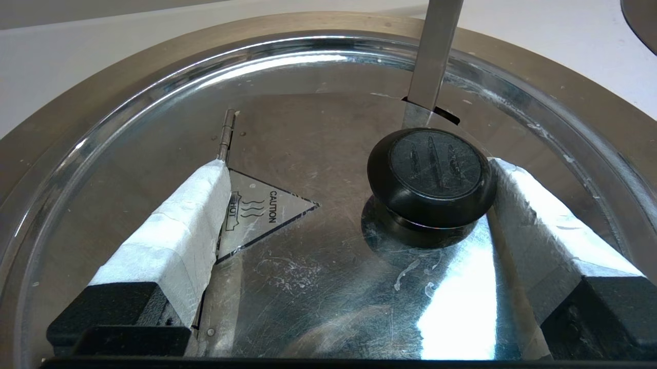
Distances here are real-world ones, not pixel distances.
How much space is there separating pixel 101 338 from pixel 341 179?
0.323 ft

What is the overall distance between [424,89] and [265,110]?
0.082 metres

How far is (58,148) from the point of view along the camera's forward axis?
0.140m

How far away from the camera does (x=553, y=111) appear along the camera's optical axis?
0.156m

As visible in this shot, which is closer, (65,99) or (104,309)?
(104,309)

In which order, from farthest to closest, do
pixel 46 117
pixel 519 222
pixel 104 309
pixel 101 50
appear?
pixel 101 50
pixel 46 117
pixel 519 222
pixel 104 309

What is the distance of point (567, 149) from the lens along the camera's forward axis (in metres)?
0.150

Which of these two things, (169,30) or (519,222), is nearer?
(519,222)

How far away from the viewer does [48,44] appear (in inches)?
8.49

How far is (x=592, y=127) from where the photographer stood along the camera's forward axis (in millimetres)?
145

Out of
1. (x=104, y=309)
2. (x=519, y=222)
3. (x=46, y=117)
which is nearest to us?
(x=104, y=309)

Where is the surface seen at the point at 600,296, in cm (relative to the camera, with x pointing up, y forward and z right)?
(-2.4, 7.2, 5.9)

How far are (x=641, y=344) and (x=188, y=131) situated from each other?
170 millimetres

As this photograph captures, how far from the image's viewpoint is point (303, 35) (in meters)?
0.193

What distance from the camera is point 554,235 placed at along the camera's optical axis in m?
0.089

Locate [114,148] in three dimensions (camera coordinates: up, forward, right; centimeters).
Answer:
(1.9, 15.3, -9.9)

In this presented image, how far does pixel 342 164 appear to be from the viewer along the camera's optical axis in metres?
0.147

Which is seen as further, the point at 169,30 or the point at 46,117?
the point at 169,30

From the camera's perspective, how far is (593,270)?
78 mm

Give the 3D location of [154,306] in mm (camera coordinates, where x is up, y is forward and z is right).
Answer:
(-27, 75, -39)

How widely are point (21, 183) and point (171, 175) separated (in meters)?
0.054

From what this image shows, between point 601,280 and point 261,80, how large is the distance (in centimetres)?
16.8
